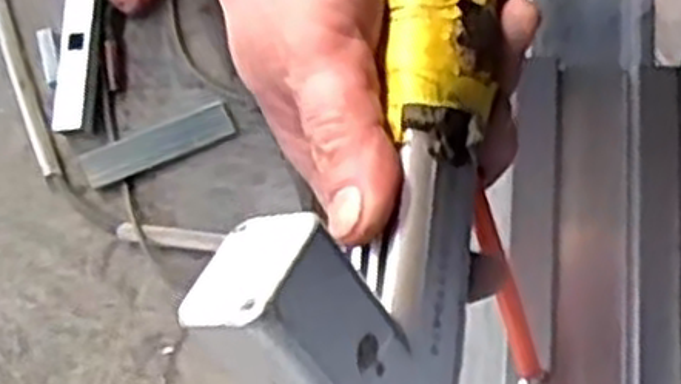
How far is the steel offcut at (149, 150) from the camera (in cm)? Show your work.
Endpoints: (83, 173), (233, 117)
Real span: about 21.4 cm
Span in pixels = sqrt((233 - 83)^2 + (173 - 117)^2) = 160 px
Focal length: about 1080 px
Distance from the camera = focal length * real span / span in pixels = 1080 * 21.4 / 160 = 144.4 cm
